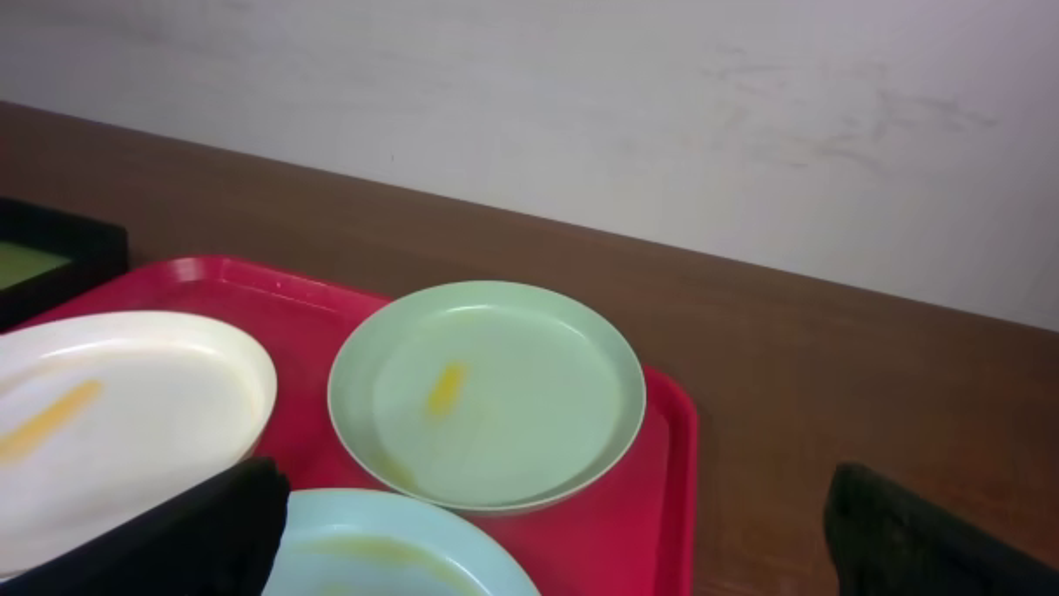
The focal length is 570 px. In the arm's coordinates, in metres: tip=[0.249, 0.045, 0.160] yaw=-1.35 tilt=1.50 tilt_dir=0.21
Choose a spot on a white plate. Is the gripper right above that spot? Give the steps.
White plate: pixel (168, 420)
Where the gripper would land: below the image
Gap right in the image ≈ -0.195 m
Gap up in the image ≈ 0.168 m
Image right, in the arm's axes = (cos(yaw), sin(yaw)) = (cos(-1.35), sin(-1.35)) = (0.219, -0.976)
Image up, in the arm's axes = (-sin(yaw), cos(yaw)) = (0.976, 0.219)
Move = gap right × image right + gap up × image up = -0.195 × (0.219, -0.976) + 0.168 × (0.976, 0.219) = (0.121, 0.227) m
Goal = tip + move = (0.249, 0.045) + (0.121, 0.227) = (0.370, 0.272) m
Distance to move = √(0.121² + 0.227²) = 0.257 m
Lined up (within 0.02 m)? 0.257 ≥ 0.02, so no
